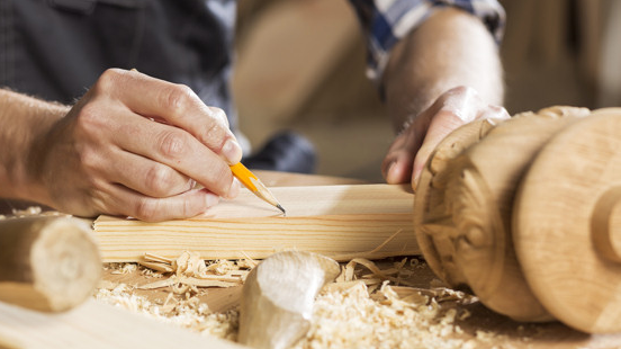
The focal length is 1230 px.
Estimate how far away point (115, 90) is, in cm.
69.1
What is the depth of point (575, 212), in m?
0.530
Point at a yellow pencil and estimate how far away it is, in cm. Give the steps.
Pixel: (254, 185)
Opposite edges: (232, 164), (286, 214)
Span in the image = √((286 - 232)² + (214 - 164)²) = 74 px
Real span ≈ 4.0 cm
Distance from the camera = focal length × real span / span in the image = 1230 × 4.0 / 74 = 66.5 cm
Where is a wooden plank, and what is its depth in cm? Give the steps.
Pixel: (276, 231)
Opposite edges: (98, 240), (411, 217)
Span in the image = √((411 - 98)² + (240 - 217)²) = 314 px
Real span ≈ 17.1 cm
Distance from the camera = focal length × real span / span in the image = 1230 × 17.1 / 314 = 67.0 cm
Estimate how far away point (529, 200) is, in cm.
52.6
